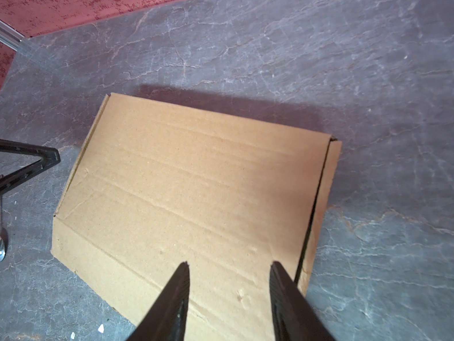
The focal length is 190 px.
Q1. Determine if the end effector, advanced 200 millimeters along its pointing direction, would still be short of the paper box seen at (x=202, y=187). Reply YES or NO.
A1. NO

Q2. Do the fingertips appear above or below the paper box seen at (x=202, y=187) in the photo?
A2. below

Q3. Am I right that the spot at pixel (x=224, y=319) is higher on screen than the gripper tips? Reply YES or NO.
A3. NO

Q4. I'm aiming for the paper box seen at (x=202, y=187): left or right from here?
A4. left

